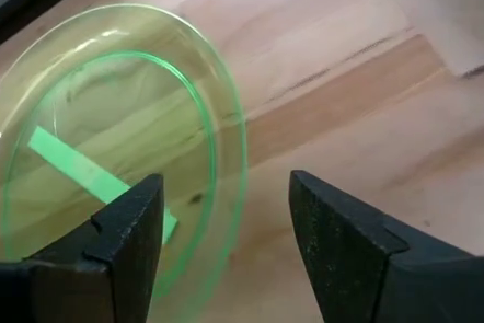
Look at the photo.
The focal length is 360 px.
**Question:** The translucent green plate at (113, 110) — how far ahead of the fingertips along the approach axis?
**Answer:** Roughly 6.8cm ahead of the tips.

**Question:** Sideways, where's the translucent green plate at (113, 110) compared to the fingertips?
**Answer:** For the translucent green plate at (113, 110): 5.0cm left.

